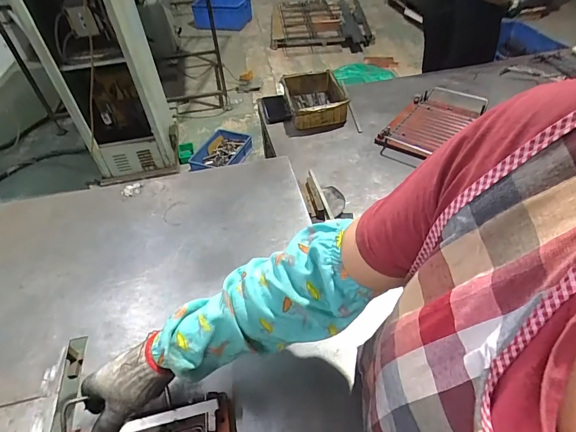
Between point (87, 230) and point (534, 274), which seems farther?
point (87, 230)

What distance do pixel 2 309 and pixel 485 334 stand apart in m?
0.685

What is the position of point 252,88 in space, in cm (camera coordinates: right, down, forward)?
(-26.9, -97.5, 277.3)

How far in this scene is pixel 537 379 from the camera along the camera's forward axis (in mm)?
186

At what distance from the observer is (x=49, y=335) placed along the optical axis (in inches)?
21.62

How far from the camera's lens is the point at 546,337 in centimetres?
18.7

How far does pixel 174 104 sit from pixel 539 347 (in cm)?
253.4

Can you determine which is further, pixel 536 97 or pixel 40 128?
pixel 40 128

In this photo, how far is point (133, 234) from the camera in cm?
68.5

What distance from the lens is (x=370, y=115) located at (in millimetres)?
1181

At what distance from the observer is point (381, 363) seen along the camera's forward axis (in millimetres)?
292

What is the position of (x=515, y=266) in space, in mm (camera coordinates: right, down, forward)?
(127, 28, 203)

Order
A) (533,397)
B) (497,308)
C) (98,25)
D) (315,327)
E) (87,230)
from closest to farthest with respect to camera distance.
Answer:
(533,397) < (497,308) < (315,327) < (87,230) < (98,25)

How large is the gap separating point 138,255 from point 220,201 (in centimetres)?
18.3

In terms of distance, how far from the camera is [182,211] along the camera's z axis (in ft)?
2.356

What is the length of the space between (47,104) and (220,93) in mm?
1124

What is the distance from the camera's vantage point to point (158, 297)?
0.582 m

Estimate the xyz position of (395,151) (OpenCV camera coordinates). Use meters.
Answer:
(0.303, -0.182, 1.028)

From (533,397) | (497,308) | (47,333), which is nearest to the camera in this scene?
(533,397)

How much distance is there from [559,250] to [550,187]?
3.9 cm

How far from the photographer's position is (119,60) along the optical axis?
1.659 meters

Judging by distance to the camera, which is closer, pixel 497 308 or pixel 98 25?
pixel 497 308

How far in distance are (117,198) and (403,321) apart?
2.159 feet
